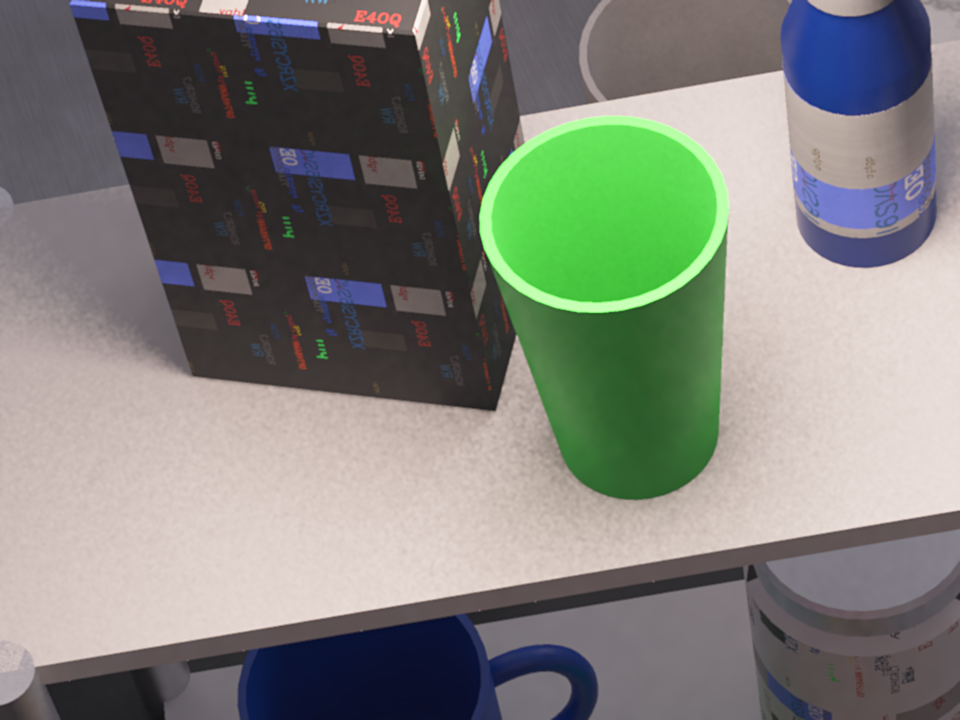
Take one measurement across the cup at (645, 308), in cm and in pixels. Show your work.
Physical span ≈ 6.1 cm
Endpoints: (505, 302), (723, 312)
Apparent span = √((723 − 505)² + (312 − 302)²) = 218 px
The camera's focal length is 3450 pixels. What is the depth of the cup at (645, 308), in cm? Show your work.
Distance = focal length × physical span / apparent span = 3450 × 6.1 / 218 = 96.5 cm
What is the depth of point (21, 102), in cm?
274.2
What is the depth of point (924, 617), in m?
1.14
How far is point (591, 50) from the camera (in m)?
1.37
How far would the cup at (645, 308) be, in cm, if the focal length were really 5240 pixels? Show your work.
Distance = focal length × physical span / apparent span = 5240 × 6.1 / 218 = 146.6 cm
